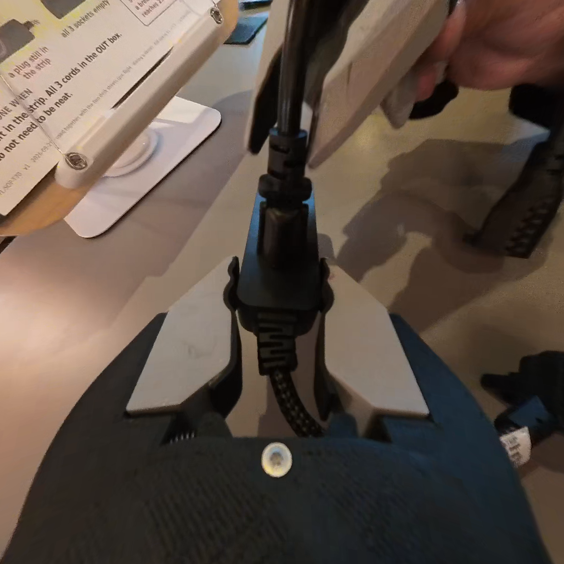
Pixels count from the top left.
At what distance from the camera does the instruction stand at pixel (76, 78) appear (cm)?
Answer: ~18.4 cm
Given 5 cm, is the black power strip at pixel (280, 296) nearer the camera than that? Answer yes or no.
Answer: no
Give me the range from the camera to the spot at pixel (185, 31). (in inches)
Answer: ~8.9 in
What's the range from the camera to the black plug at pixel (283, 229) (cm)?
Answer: ~10.7 cm
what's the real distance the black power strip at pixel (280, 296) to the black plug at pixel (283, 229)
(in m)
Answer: ~0.029 m
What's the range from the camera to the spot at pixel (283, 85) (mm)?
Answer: ~82 mm
